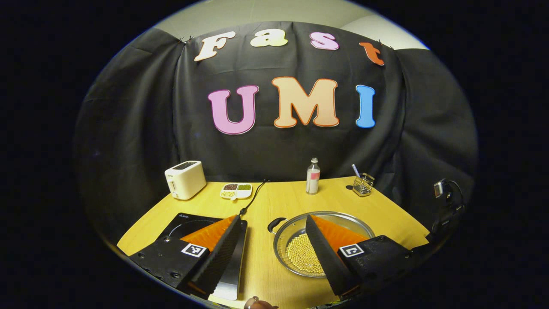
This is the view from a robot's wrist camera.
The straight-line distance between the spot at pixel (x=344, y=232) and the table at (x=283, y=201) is 50 centimeters.
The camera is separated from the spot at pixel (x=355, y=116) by 63 centimeters.
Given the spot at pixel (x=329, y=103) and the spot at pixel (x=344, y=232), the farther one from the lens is the spot at pixel (x=329, y=103).
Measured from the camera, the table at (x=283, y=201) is 58 centimeters away.
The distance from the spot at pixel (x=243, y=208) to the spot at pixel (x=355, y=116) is 76 centimeters.
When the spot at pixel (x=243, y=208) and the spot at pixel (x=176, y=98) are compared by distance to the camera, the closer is the spot at pixel (x=243, y=208).
